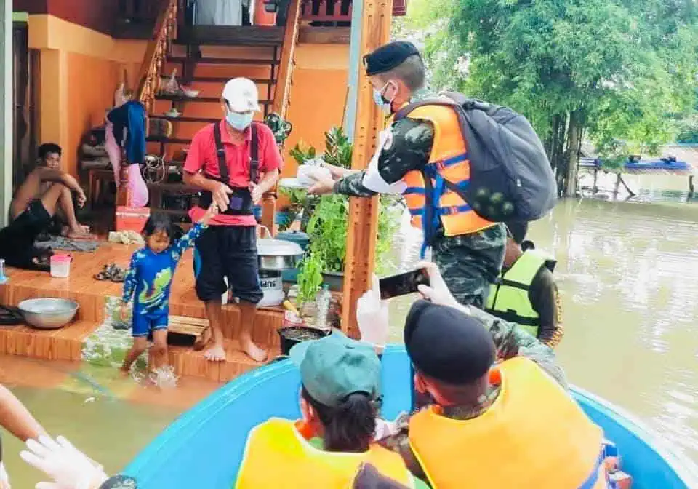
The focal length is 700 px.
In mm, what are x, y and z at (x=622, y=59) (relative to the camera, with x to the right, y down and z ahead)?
(5960, -4040, 15375)

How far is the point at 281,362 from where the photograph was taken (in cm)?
296

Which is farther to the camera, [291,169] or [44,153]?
[291,169]

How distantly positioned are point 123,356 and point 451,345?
3795 millimetres

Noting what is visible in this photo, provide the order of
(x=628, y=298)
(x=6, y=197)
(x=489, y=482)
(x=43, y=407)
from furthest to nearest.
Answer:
(x=628, y=298)
(x=6, y=197)
(x=43, y=407)
(x=489, y=482)

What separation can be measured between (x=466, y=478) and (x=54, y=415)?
320cm

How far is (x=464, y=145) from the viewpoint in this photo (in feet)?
7.72

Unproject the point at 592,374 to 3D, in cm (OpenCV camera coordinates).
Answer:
(197, 105, 568)

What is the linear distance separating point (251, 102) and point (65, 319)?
2189mm

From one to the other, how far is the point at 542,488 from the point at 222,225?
3086 millimetres

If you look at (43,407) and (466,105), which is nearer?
(466,105)

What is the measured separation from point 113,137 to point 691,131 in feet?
79.5

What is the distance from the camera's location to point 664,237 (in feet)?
43.4

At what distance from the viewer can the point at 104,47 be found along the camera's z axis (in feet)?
29.8

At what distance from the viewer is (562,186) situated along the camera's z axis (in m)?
20.0

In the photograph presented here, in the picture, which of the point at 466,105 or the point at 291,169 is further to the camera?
the point at 291,169

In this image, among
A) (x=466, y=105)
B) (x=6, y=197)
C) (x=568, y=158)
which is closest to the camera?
(x=466, y=105)

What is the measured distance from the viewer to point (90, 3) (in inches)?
341

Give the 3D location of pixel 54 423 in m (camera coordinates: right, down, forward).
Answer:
(-1.70, 1.03, 4.05)

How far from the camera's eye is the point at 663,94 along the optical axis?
1664 cm

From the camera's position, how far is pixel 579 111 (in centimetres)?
1811

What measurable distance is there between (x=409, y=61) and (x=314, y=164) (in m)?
0.73

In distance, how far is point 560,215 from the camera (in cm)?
1587
